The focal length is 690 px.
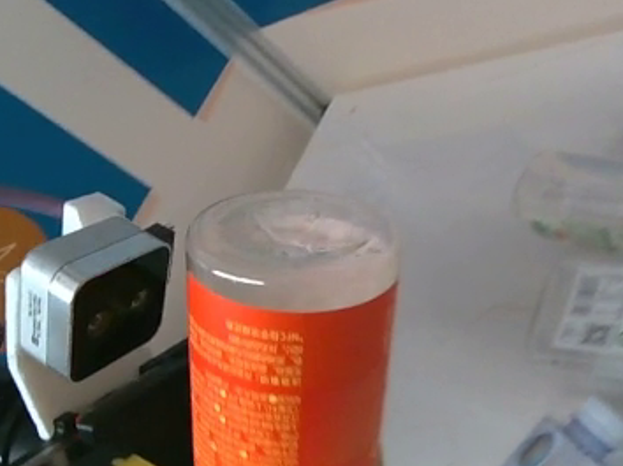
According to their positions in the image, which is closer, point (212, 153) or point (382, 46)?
point (382, 46)

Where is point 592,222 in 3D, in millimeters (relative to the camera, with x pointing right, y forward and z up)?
(189, 448, 7)

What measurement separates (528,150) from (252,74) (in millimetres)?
458

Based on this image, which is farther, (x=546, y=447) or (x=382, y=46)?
(x=382, y=46)

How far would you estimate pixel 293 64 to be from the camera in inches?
37.49

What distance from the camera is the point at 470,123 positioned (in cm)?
70.0

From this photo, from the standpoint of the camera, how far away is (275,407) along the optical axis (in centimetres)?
17.7

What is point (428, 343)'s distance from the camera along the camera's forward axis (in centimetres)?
57.0

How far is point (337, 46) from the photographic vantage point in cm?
86.7

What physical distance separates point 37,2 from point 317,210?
2.354ft

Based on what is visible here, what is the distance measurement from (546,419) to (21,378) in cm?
29.8

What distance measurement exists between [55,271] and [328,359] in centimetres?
9.0

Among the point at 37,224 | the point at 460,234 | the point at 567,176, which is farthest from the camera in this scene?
the point at 37,224

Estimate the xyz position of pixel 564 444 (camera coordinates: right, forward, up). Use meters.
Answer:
(0.147, 0.383, -0.123)

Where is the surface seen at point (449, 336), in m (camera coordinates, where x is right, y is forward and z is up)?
(0.114, 0.559, -0.086)

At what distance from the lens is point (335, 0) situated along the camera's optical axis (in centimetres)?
79.0

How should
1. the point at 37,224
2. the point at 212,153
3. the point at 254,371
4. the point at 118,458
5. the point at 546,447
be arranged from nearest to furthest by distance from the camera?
the point at 254,371 < the point at 118,458 < the point at 546,447 < the point at 37,224 < the point at 212,153

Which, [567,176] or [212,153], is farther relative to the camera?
[212,153]

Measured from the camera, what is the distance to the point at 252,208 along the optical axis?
19.0 cm

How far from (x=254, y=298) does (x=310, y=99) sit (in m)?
0.84

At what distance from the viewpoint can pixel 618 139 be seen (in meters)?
0.54

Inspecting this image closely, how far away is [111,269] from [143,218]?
66.4 centimetres

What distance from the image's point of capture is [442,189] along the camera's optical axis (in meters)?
0.67
